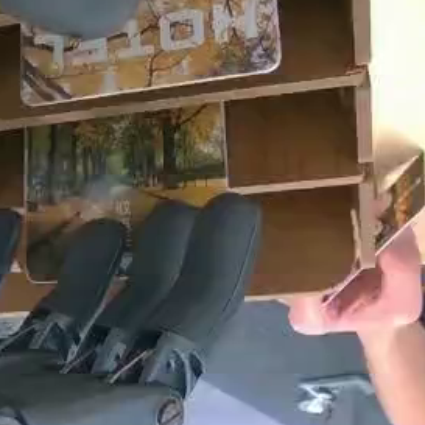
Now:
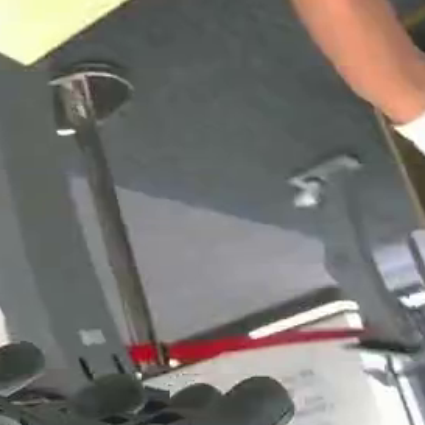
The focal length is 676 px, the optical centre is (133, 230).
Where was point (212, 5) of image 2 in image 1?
hidden
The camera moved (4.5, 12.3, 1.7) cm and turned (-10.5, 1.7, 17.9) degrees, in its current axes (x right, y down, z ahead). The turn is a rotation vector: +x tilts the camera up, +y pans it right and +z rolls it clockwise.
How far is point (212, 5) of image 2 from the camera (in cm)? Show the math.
In image 1: hidden, so can't triangulate
Estimated depth ~ 196.4 cm
